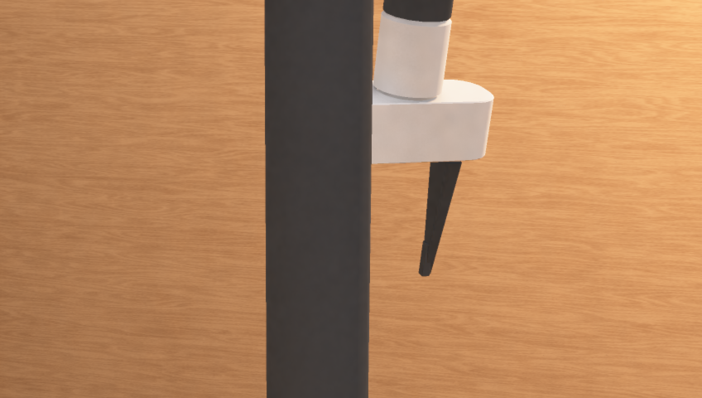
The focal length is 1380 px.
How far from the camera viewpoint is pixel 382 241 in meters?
4.051

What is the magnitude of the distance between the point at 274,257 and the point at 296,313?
1.06 inches

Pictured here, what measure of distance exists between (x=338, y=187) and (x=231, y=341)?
3643 millimetres

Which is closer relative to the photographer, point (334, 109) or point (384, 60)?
point (334, 109)

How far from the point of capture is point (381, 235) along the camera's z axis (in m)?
4.050

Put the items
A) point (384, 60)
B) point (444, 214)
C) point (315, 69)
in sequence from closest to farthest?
point (315, 69), point (384, 60), point (444, 214)

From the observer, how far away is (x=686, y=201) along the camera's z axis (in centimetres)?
382.1

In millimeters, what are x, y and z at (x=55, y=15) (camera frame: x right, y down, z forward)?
(-903, -560, 4227)

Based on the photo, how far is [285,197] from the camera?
2.000ft

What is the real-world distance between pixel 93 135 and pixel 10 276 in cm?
53.7

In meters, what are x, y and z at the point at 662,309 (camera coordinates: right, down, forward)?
(0.871, 0.309, 3.871)

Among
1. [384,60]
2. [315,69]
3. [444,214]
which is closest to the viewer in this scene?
[315,69]

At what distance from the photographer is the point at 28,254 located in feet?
14.248

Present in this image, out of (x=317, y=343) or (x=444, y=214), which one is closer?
(x=317, y=343)

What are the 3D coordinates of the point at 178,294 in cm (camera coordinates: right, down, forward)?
(-52.7, 29.2, 423.1)

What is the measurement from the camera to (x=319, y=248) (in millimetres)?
611

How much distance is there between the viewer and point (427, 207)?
1036mm

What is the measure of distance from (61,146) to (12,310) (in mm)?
554

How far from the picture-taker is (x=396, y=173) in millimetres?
4017

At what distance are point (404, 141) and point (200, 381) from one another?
3.369 m

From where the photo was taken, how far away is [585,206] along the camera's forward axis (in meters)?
3.892

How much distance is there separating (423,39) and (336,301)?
1.202 feet
